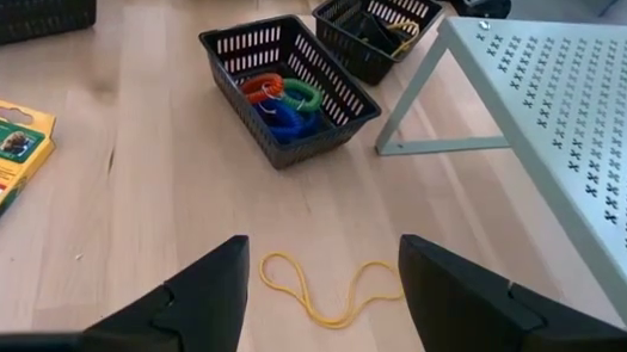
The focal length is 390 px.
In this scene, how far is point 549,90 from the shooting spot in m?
0.26

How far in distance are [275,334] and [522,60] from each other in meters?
0.26

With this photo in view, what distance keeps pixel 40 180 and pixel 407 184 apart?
32.5 cm

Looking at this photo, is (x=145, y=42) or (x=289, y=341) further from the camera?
(x=145, y=42)

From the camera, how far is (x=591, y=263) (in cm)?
19.5

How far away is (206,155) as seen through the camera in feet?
1.15

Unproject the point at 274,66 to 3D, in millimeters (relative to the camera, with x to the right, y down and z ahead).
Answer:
(-45, -123, 436)

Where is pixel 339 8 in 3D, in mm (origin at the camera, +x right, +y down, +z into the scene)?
(31, -202, 476)

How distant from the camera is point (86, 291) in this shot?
10.26 inches

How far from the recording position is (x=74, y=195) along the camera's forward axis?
11.74 inches

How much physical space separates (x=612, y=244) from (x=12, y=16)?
1.598 ft

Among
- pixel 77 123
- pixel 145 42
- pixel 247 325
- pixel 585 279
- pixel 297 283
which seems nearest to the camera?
pixel 247 325

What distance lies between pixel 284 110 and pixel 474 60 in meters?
0.17

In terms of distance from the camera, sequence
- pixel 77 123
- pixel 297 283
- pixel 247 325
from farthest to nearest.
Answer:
pixel 77 123 > pixel 297 283 > pixel 247 325

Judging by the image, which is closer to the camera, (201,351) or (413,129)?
(201,351)

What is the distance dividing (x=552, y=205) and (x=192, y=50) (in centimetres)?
37.2

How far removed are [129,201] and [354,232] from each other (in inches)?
7.50

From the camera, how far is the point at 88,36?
1.320 feet

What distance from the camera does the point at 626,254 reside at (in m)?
0.19

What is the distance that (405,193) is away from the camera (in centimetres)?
38.0

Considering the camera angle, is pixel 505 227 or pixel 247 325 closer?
pixel 247 325

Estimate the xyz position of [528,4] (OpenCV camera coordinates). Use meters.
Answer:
(1.402, -1.123, 2.630)

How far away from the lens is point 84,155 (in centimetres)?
32.0
